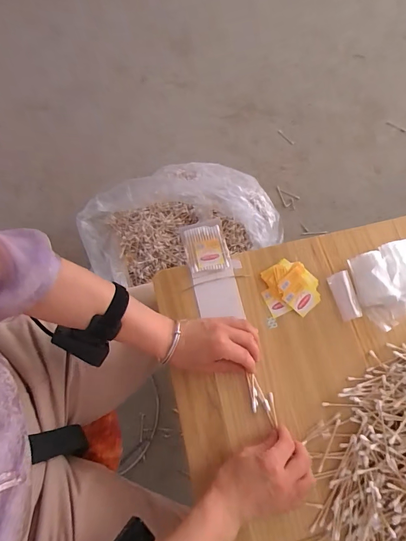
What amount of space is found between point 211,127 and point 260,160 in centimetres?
22.2

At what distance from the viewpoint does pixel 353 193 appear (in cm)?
109.1

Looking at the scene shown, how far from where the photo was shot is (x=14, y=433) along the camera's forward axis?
30.3cm

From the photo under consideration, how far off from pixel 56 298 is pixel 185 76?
1156mm

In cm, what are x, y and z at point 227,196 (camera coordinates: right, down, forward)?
(6.0, -18.1, 85.9)

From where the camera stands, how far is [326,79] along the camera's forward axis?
1.19m

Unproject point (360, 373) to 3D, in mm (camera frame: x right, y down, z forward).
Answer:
(207, 136, 461)

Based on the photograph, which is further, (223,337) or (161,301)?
(161,301)

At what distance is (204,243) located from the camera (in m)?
0.52

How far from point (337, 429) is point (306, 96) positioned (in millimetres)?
1093

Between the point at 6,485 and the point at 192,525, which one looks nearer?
the point at 6,485

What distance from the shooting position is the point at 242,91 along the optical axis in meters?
1.23

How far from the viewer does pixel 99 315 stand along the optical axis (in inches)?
15.52

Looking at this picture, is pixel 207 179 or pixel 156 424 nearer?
pixel 156 424

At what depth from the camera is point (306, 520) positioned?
41.1cm

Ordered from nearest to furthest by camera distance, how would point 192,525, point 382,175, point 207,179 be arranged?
point 192,525 → point 207,179 → point 382,175

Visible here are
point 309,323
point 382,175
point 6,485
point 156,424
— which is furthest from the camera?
point 382,175

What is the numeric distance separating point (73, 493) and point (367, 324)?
1.440 feet

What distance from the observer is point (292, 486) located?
38.1cm

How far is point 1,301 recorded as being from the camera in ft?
1.07

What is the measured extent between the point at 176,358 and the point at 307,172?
863 millimetres

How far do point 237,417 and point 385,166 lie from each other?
994mm

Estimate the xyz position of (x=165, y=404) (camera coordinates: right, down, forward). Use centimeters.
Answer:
(-9.4, 33.6, 87.9)
